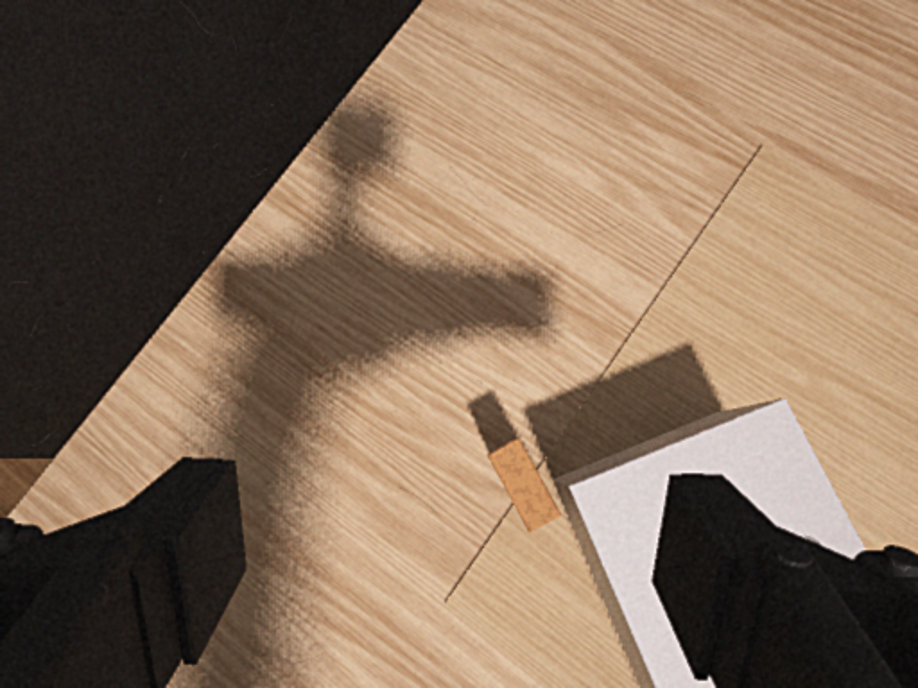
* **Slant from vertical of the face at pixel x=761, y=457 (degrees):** 90 deg
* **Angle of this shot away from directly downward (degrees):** 12 deg
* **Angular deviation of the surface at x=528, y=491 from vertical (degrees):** 90 deg
